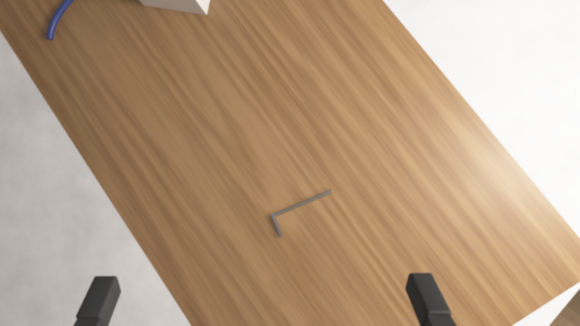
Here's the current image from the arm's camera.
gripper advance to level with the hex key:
174 mm
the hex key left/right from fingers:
right: 29 mm
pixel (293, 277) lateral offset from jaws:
right: 29 mm
